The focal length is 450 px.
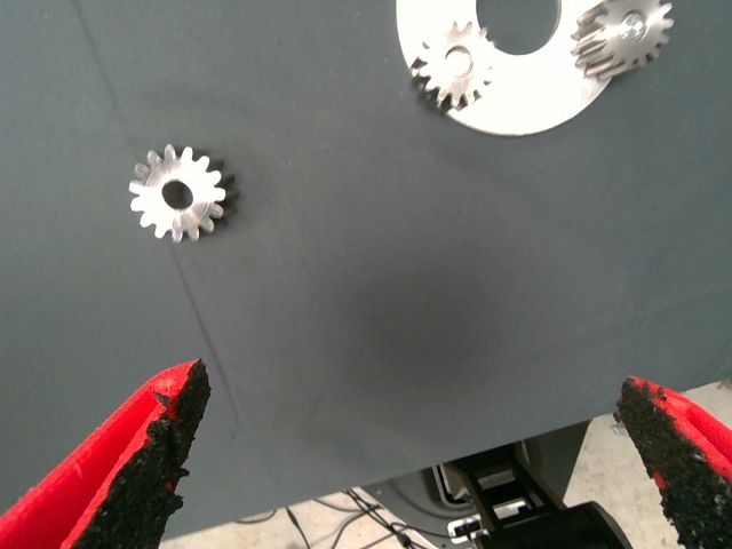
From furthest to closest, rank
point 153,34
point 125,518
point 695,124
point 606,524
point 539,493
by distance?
point 539,493 > point 606,524 > point 695,124 > point 153,34 > point 125,518

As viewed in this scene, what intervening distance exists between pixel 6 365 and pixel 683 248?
453 millimetres

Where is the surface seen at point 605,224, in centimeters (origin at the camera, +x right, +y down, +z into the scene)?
(15.2, -3.6, 29.1)

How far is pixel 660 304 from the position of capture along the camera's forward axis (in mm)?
309

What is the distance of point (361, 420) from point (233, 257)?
0.142 m

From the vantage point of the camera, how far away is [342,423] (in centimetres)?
31.4

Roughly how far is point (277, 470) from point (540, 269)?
232 mm

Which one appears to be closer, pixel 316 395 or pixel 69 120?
pixel 69 120

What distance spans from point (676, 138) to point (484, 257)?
142 mm

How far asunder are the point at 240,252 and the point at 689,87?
29.5 cm

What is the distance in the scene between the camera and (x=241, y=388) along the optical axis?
0.301 meters

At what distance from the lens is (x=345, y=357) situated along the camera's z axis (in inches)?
11.87

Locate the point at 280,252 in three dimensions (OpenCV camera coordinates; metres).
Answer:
(-0.058, -0.017, 0.279)

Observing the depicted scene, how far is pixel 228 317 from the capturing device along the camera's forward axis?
0.287 meters

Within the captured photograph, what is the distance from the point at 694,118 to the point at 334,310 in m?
0.259

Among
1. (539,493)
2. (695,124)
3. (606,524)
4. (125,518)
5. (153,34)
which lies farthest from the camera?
(539,493)

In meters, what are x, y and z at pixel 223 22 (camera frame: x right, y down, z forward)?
(-0.083, -0.143, 0.246)

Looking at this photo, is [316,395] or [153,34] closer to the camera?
[153,34]

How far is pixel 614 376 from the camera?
1.053 ft

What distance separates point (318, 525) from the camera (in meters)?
1.203

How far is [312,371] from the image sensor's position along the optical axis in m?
0.302

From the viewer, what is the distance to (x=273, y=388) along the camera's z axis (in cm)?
30.3
